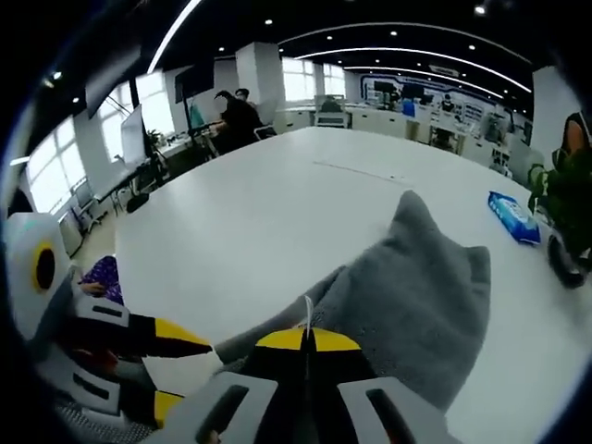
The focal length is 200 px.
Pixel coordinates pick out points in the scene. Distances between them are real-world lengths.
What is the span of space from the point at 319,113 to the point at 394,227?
2.832 m

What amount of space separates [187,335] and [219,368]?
62 mm

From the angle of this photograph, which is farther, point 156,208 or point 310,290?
point 156,208

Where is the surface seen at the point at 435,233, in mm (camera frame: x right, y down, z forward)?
(162, -5, 204)

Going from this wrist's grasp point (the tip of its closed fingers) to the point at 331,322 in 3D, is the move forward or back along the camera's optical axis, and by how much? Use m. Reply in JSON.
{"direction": "forward", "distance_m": 0.042}

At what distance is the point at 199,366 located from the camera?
0.147 metres

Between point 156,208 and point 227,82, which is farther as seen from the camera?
point 227,82

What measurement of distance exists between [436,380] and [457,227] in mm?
282

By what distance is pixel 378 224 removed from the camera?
1.001ft

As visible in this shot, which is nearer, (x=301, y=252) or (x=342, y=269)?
(x=342, y=269)

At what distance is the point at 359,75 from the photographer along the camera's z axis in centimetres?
482.4

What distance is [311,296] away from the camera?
0.679 ft

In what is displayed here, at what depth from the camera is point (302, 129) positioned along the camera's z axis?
1063 millimetres

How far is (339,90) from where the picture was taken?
515.3cm

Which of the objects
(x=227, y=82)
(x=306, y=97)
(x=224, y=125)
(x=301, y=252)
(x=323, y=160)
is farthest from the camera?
(x=306, y=97)

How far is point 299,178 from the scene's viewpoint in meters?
0.464

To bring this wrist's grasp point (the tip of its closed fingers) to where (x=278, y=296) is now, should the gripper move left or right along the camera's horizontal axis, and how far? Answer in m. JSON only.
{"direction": "left", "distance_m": 0.041}

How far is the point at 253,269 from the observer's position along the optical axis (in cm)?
25.0

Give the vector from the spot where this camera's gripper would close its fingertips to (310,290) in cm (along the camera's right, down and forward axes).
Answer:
(-0.5, 0.4, 8.7)

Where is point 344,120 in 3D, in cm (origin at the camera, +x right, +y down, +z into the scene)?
(56.6, -166.5, 238.1)

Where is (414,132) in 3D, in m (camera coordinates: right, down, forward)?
(1.693, -1.618, 2.343)

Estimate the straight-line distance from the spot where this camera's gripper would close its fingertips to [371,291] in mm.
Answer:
86

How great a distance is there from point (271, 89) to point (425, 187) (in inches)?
169.58

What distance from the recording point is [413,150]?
669 millimetres

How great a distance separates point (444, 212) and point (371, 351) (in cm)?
32.0

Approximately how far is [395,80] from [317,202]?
6108 millimetres

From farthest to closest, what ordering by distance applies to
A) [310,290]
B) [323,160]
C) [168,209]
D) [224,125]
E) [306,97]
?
[306,97] → [224,125] → [323,160] → [168,209] → [310,290]
